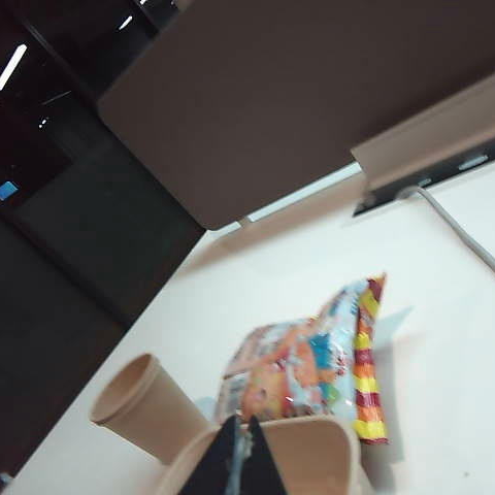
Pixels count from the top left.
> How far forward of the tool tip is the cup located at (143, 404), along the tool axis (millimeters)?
Only counting the approach direction, the cup located at (143, 404) is forward of the fingertip plane by 218 mm.
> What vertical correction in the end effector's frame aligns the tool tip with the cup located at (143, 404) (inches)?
The TCP, moving up or down in the gripper's frame to center on the cup located at (143, 404), needs to go 10.1 in down.
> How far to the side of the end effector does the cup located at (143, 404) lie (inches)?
For the fingers to line up with the cup located at (143, 404), the hand should shift 4.7 in to the left.
